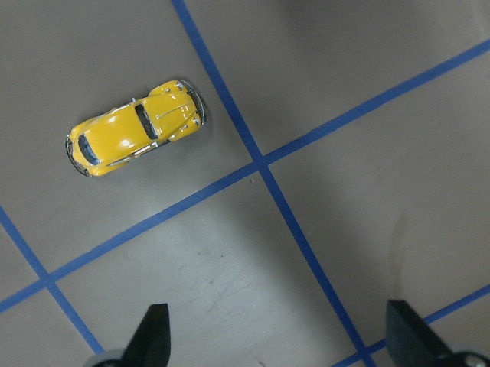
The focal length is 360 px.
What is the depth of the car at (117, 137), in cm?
33.3
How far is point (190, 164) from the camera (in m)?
0.34
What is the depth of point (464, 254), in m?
0.38
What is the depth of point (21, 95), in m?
0.32
